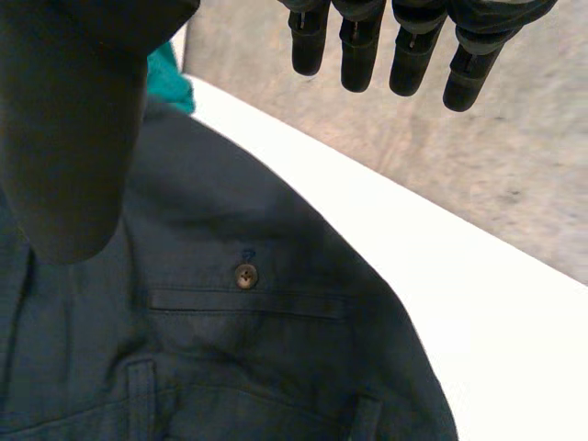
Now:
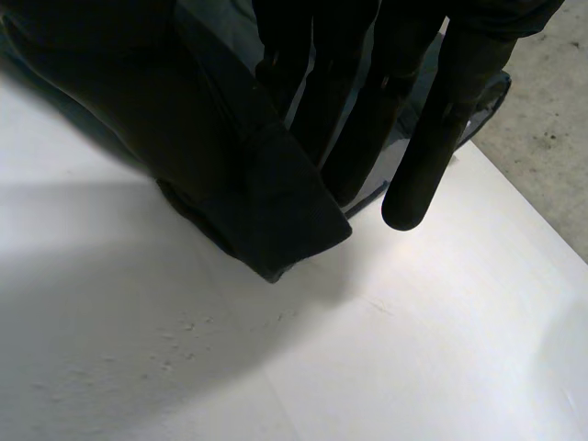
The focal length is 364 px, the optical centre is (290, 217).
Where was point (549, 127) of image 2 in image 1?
[508, 186]
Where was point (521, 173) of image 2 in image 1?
[502, 227]
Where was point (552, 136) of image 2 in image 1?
[515, 192]
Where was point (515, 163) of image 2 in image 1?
[494, 220]
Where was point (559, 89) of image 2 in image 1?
[502, 156]
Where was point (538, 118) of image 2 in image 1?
[496, 182]
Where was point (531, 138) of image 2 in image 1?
[497, 198]
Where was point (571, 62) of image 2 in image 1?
[502, 134]
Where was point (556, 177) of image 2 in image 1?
[532, 224]
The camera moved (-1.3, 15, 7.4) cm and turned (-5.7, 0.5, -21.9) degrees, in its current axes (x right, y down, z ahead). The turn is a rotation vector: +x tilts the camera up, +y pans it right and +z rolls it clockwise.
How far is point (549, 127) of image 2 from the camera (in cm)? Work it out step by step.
Same point in image 1: (508, 186)
Lens distortion: small
Corrected for the turn = (508, 186) rotated by (5.7, -0.5, 21.9) degrees = (507, 234)
Parallax in y = 234 - 127 = 107 px
Pixels from centre = 234 - 217 = 17 px
Depth = (focal length * move down - pixels from centre * move ahead) / parallax = (364 * 15 - 17 * 7.4) / 107 = (5460 - 125.8) / 107 = 5334.2 / 107 = 49.9 cm
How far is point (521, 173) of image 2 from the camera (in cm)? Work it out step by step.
Same point in image 1: (502, 227)
Lens distortion: small
Corrected for the turn = (502, 227) rotated by (5.7, -0.5, 21.9) degrees = (484, 269)
Parallax in y = 269 - 173 = 96 px
Pixels from centre = 269 - 217 = 52 px
Depth = (focal length * move down - pixels from centre * move ahead) / parallax = (364 * 15 - 52 * 7.4) / 96 = (5460 - 384.8) / 96 = 5075.2 / 96 = 52.9 cm
